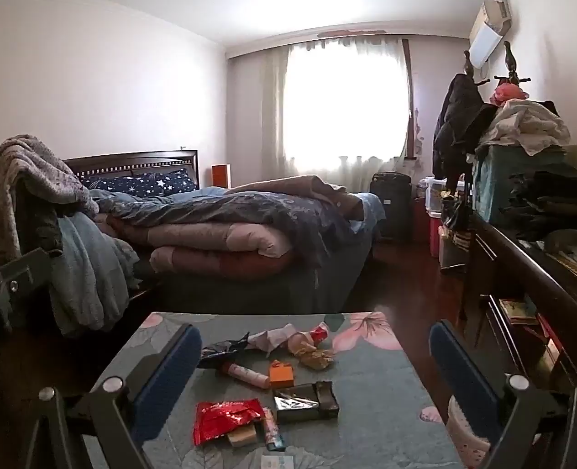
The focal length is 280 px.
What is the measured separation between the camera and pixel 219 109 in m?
3.536

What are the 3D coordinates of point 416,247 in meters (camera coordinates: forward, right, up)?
(2.745, 1.341, -0.135)

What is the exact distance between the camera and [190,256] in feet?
2.939

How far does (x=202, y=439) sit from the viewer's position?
28.4 cm

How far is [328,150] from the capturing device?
3242 millimetres

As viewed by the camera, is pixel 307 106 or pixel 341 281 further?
pixel 307 106

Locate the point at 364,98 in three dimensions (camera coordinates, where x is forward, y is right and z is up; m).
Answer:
(2.932, 0.848, 1.606)

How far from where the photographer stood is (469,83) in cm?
136.6

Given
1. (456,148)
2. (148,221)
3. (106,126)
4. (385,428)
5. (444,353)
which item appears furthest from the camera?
(106,126)

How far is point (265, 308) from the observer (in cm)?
79.7

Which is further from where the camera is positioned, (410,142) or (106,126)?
(410,142)

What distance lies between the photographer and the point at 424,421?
29.6 centimetres

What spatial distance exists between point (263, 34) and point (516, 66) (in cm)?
303.2

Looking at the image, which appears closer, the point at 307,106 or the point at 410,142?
the point at 410,142

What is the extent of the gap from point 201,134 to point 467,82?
9.708 feet

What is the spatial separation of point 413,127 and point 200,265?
2.867 m

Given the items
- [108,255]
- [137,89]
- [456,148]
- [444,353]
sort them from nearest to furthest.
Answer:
[444,353] < [108,255] < [456,148] < [137,89]

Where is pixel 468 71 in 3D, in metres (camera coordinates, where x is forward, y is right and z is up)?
(1.447, 1.243, 1.195)

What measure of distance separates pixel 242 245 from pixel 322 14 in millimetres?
3054

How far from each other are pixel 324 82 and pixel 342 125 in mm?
605

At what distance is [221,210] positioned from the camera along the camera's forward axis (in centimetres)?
86.7

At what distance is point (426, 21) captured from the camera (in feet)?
7.254

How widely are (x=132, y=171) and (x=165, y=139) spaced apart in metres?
0.591
